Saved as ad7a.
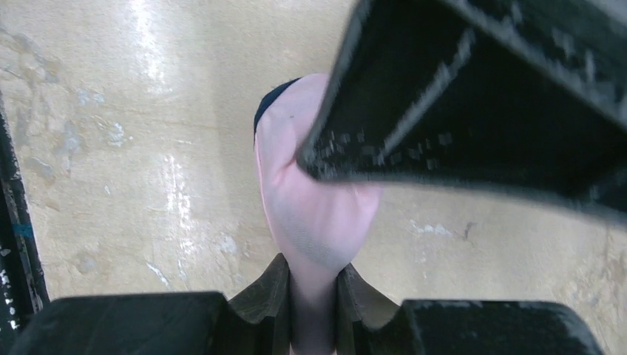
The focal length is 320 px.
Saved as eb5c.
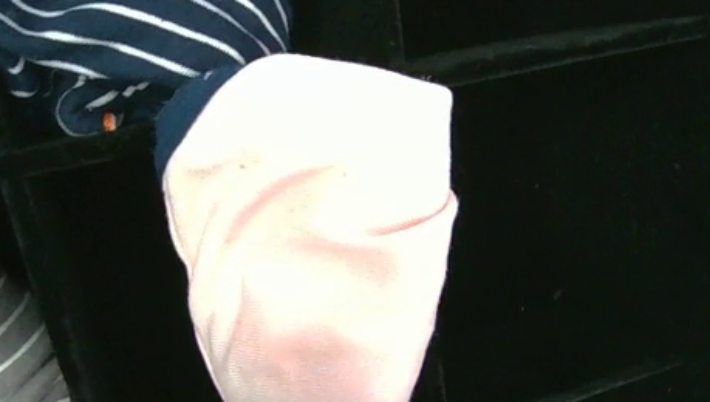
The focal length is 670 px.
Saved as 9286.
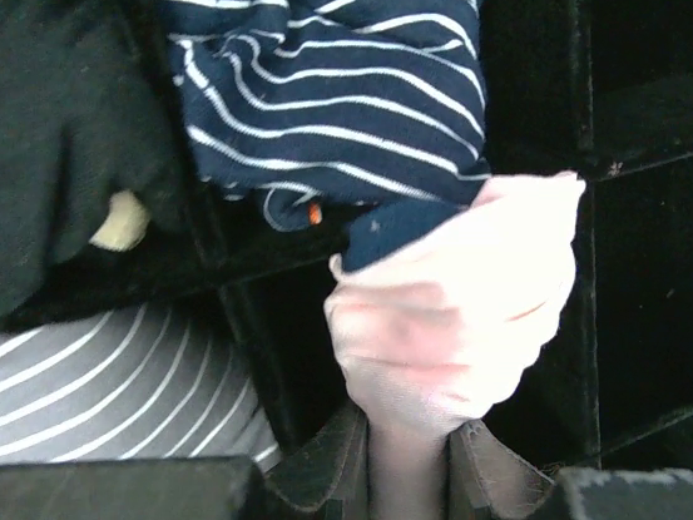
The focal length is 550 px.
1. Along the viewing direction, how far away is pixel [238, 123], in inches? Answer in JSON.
{"result_in": 3.5}
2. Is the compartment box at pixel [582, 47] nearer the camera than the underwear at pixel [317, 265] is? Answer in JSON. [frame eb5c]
{"result": false}
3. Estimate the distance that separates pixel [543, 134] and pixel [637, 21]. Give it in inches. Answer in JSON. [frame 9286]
{"result_in": 3.0}
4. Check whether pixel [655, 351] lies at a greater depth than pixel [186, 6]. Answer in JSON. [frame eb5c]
{"result": true}
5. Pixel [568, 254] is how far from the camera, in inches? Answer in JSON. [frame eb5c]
{"result_in": 8.8}
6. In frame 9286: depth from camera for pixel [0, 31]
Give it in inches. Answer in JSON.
{"result_in": 3.7}
